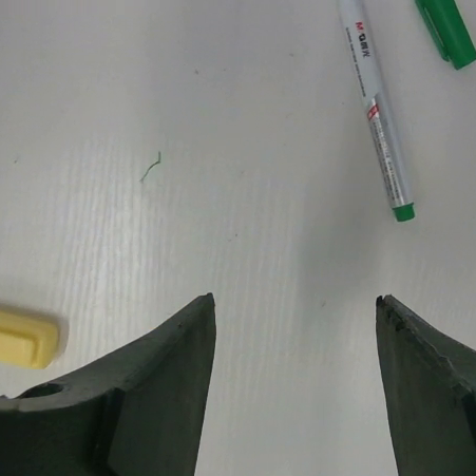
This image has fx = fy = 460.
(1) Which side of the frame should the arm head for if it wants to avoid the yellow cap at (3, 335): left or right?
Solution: Right
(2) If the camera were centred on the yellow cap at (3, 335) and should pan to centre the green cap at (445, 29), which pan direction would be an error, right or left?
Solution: Left
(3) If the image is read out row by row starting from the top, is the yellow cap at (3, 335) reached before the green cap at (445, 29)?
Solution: No
